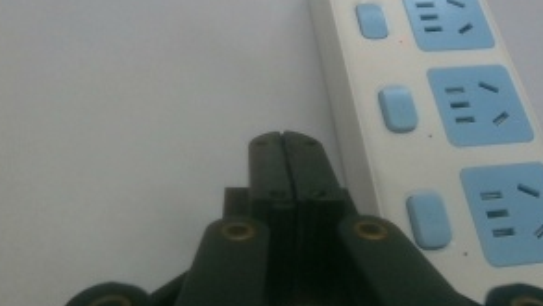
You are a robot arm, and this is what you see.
I'm wondering whether the small blue switch near x=427, y=214 is less wide than 24 millimetres. Return a boolean.
True
From the power strip near x=453, y=171, how far is the small blue switch near x=427, y=214?
21 millimetres
How long is the small blue switch near x=427, y=214 please?
18 millimetres
